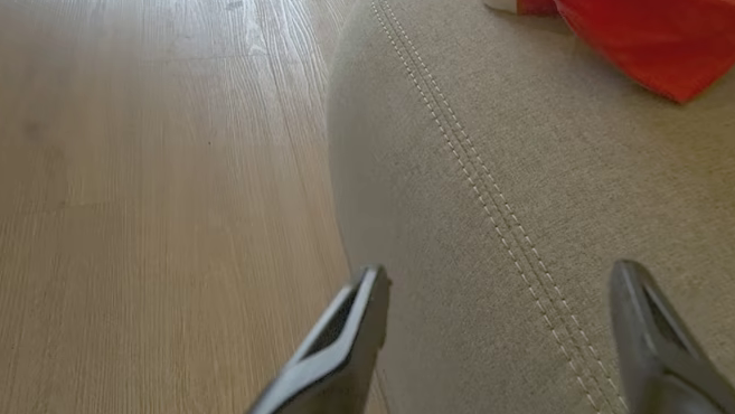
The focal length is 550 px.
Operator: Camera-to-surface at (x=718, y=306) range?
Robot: around 154 mm
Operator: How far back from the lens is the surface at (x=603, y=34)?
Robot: around 216 mm
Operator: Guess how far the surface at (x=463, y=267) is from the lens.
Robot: around 226 mm
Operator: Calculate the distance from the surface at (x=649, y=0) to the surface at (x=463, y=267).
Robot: around 132 mm
